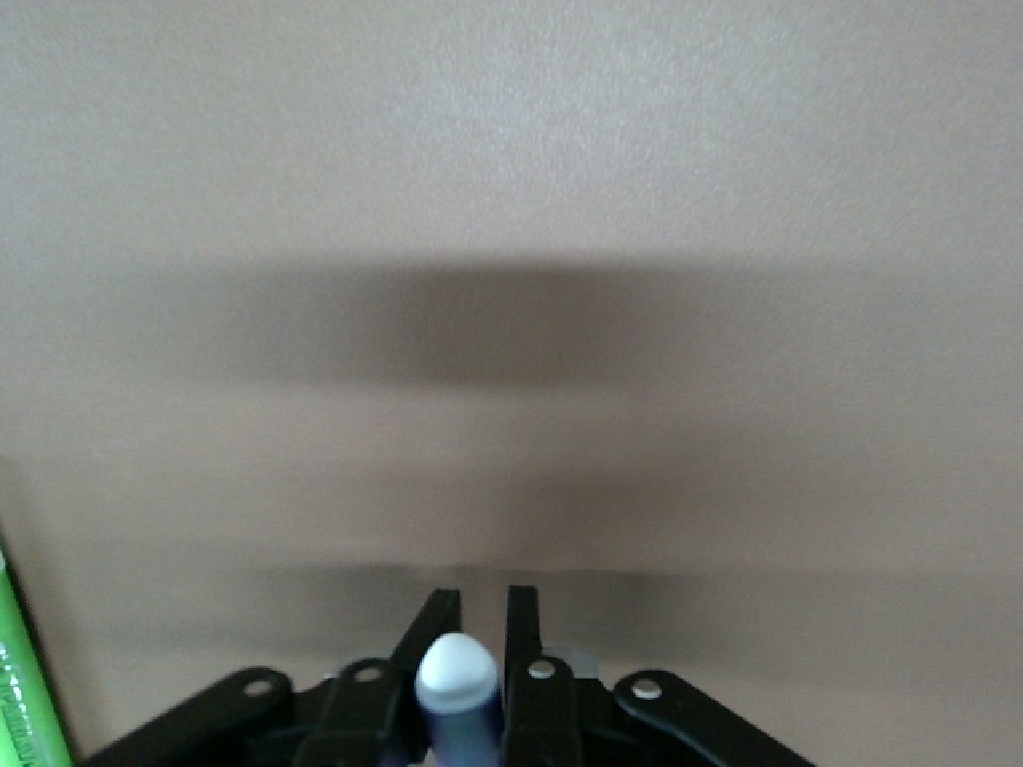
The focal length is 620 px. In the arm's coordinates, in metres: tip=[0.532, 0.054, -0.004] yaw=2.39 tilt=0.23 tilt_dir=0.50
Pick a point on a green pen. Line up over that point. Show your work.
Green pen: at (34, 742)
Where the gripper would land: (477, 622)
Offset right in the image ≈ -0.131 m
Offset up in the image ≈ -0.040 m
Image right, in the arm's axes = (cos(yaw), sin(yaw)) = (cos(2.39), sin(2.39)) = (-0.731, 0.683)
Image up, in the arm's axes = (-sin(yaw), cos(yaw)) = (-0.683, -0.731)
Move = offset right × image right + offset up × image up = -0.131 × (-0.731, 0.683) + (-0.040) × (-0.683, -0.731) = (0.123, -0.060) m
Target = tip + move = (0.532, 0.054) + (0.123, -0.060) = (0.655, -0.006) m
Distance to move = √(0.123² + (-0.060)²) = 0.137 m
Lined up before moving (within 0.02 m)? 0.137 ≥ 0.02, so no
